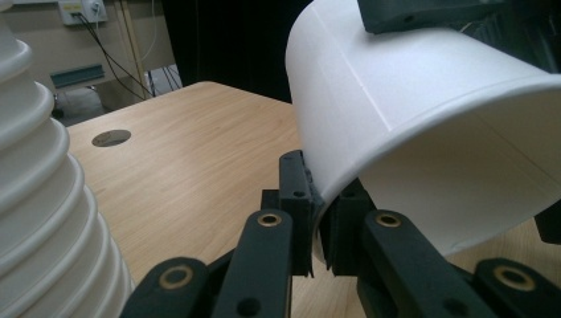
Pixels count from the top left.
Depth comparison of the spot at pixel column 220, row 73 and the spot at pixel column 230, row 198: the farther is the spot at pixel column 220, row 73.
For the spot at pixel column 150, row 153 versus the spot at pixel column 166, row 228, the deeper object is the spot at pixel column 150, row 153.
Comparing the spot at pixel column 216, row 138 with the spot at pixel column 131, row 21, the object at greater depth is the spot at pixel column 131, row 21.
The photo places the spot at pixel column 154, row 54 at a depth of 151.9 centimeters.
The straight-line distance between the spot at pixel column 230, row 198 and the spot at pixel column 166, row 228 is 6.9 centimeters.
Measured point to point, the spot at pixel column 220, row 73 and the spot at pixel column 150, row 153 are 113.7 centimeters apart.
Going straight from the spot at pixel column 216, row 138 to the spot at pixel column 154, row 54 covers 136.5 centimeters.
